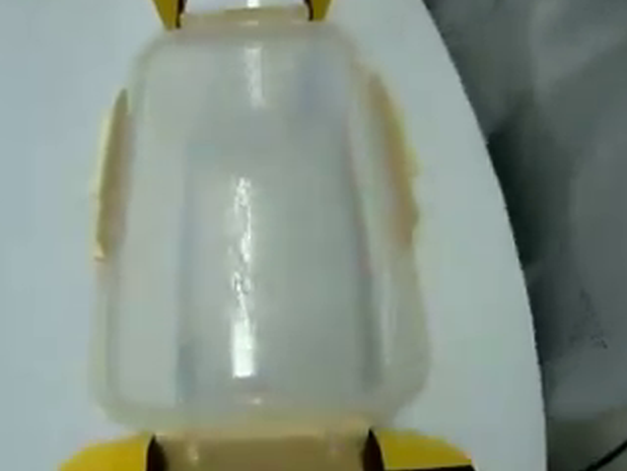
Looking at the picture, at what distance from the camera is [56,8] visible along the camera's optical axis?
347mm

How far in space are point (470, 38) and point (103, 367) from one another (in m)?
0.406

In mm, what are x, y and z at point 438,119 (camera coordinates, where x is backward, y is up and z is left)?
(-302, 88, -97)

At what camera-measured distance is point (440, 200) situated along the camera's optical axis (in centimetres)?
27.5

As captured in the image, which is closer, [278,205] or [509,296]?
[278,205]

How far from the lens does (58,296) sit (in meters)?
0.232

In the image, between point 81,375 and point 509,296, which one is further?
point 509,296

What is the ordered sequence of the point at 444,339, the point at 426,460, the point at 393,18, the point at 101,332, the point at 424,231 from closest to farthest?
the point at 426,460
the point at 101,332
the point at 444,339
the point at 424,231
the point at 393,18

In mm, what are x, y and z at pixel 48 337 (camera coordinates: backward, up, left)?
(-221, -66, 166)

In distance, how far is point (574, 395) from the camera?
218mm

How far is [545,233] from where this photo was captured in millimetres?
269

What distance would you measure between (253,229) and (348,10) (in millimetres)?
252

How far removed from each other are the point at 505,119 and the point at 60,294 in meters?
0.364

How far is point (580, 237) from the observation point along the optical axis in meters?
0.241

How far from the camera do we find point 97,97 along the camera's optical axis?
295mm

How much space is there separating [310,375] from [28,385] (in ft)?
0.586

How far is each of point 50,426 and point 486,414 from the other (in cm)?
26.6

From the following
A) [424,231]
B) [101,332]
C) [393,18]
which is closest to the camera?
[101,332]

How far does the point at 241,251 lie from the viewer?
0.213 metres

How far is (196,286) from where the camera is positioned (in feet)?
0.685

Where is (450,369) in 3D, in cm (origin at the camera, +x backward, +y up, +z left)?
(-23.3, -7.9, -8.4)

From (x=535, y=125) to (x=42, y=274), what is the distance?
37.9 cm
